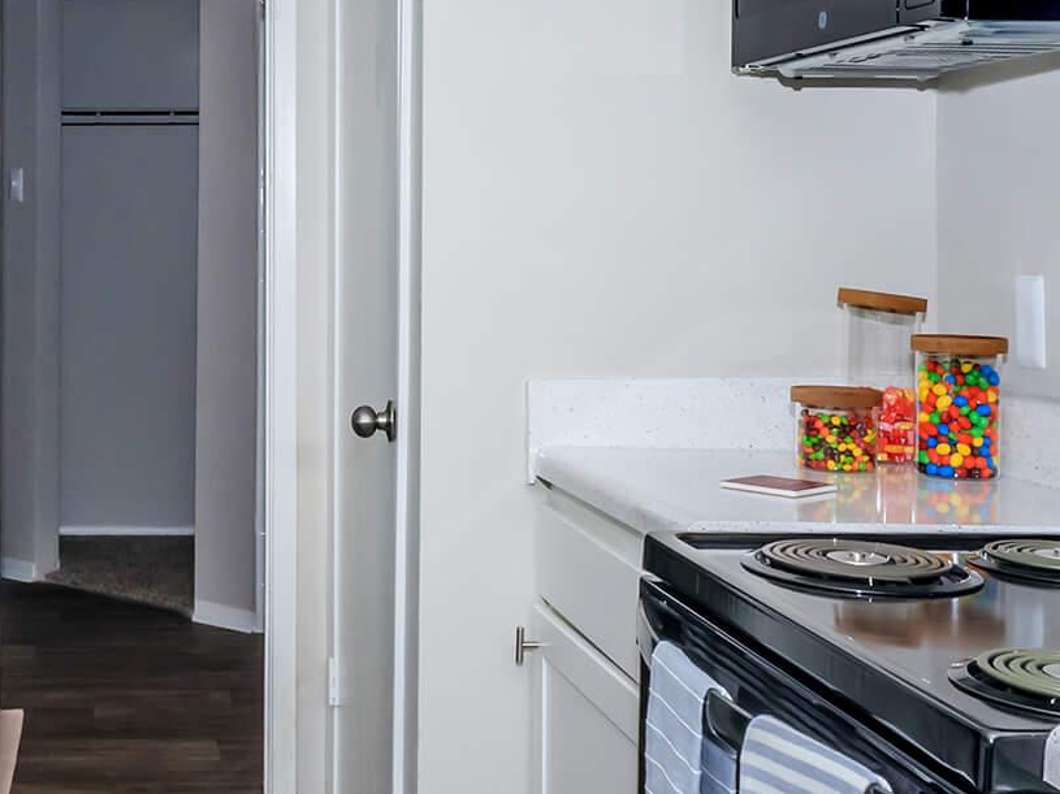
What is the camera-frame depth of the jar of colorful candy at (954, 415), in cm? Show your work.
Opposite edges: (962, 334), (956, 478)
True span across the view: about 19.2 cm
Span in the image = sqrt((962 - 956)^2 + (478 - 334)^2) = 144 px
Focal length: about 1880 px
Distance = focal length * true span / span in the image = 1880 * 19.2 / 144 = 250.7 cm
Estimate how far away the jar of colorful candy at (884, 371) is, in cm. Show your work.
Opposite edges: (892, 292), (879, 463)
True span across the view: about 25.4 cm
Span in the image = sqrt((892 - 879)^2 + (463 - 292)^2) = 171 px
Distance = focal length * true span / span in the image = 1880 * 25.4 / 171 = 279.3 cm
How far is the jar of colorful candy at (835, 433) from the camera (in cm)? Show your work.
Opposite edges: (790, 395), (880, 395)
True span across the view: about 12.3 cm
Span in the image = 880 - 790 = 90 px
Distance = focal length * true span / span in the image = 1880 * 12.3 / 90 = 256.9 cm
